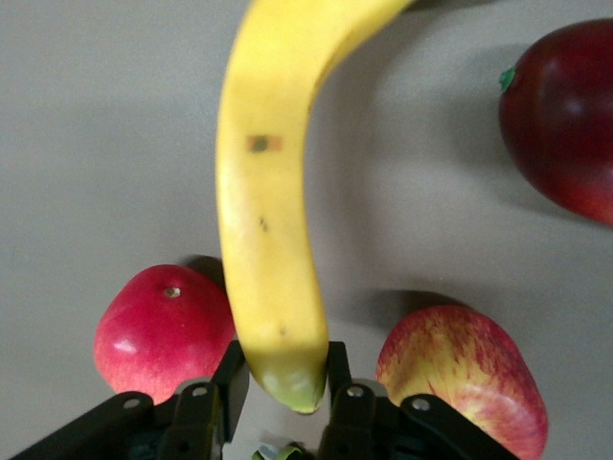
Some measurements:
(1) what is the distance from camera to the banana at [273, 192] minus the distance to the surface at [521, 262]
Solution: roughly -6.4cm
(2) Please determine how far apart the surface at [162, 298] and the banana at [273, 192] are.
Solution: roughly 11.2cm
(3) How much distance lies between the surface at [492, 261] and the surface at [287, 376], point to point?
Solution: roughly 11.9cm
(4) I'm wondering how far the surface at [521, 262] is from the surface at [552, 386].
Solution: roughly 7.2cm
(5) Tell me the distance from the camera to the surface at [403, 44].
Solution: roughly 17.1cm
